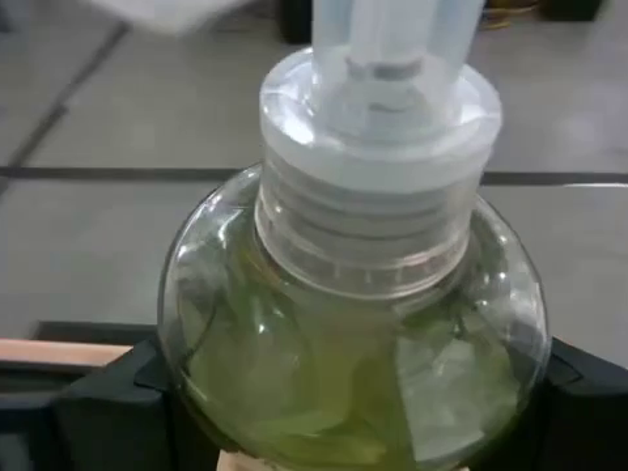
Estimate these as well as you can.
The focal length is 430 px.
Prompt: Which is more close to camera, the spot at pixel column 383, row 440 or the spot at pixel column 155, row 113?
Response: The spot at pixel column 383, row 440 is nearer.

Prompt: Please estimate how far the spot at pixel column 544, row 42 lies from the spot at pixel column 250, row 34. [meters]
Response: It comes to 1.59 m.

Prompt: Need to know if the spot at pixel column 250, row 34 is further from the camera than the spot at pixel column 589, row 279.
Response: yep

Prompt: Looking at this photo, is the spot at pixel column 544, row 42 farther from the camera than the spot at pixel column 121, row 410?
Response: yep

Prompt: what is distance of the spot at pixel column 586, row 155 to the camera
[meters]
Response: Somewhere near 1.68 m.

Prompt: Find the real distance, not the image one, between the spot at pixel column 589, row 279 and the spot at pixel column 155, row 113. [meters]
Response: roughly 1.86 m

